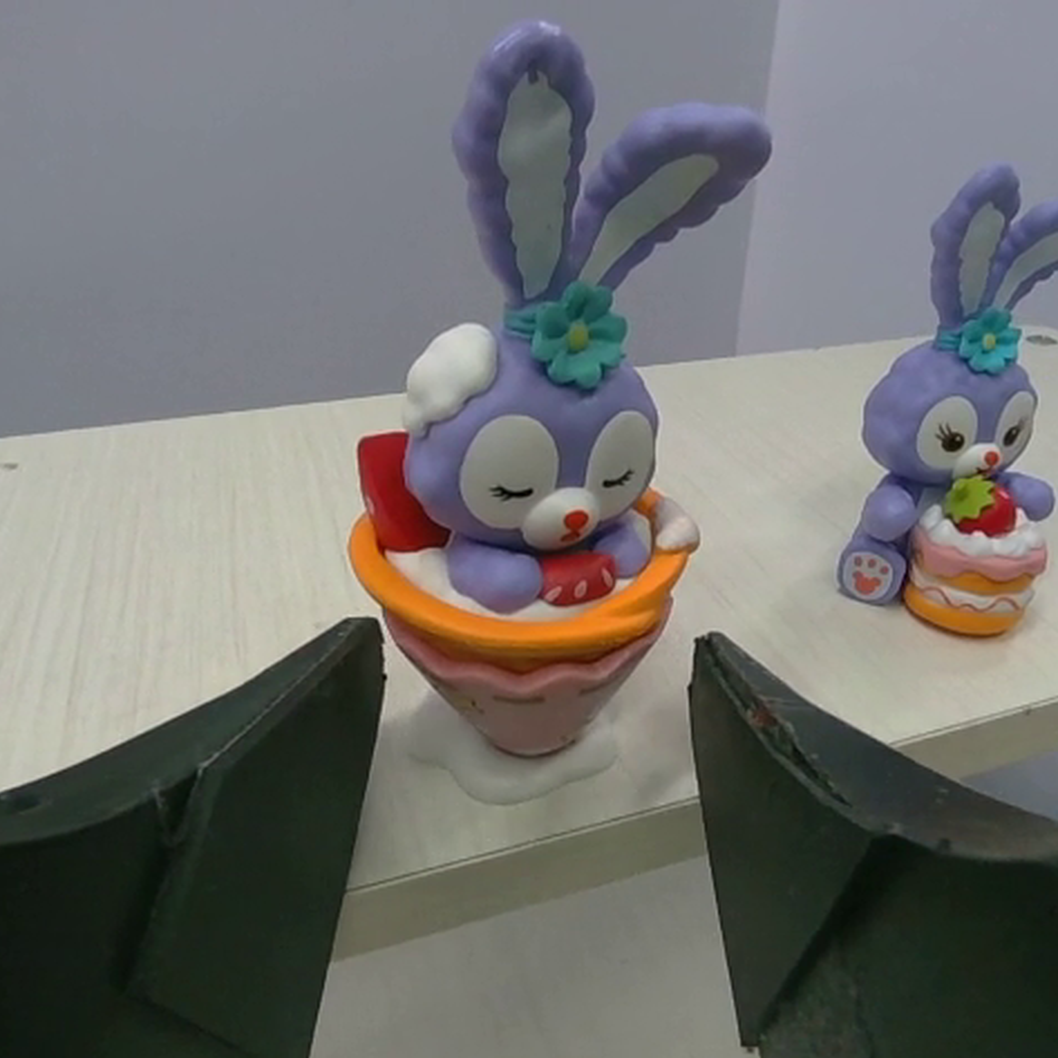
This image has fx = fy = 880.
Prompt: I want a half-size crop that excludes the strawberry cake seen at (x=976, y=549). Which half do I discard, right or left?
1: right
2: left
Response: 1

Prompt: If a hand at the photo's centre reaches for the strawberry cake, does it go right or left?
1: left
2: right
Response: 2

